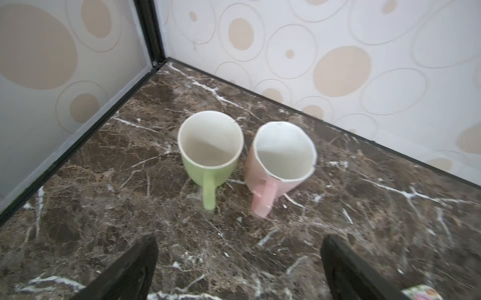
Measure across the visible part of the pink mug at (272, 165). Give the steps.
Actual span ≈ 7.1 cm
Opposite edges: (251, 143), (293, 188)
Apparent span = √((293 - 251)² + (188 - 143)²) = 62 px
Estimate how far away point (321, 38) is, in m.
0.320
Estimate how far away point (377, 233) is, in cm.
29.8
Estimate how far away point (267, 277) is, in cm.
24.0
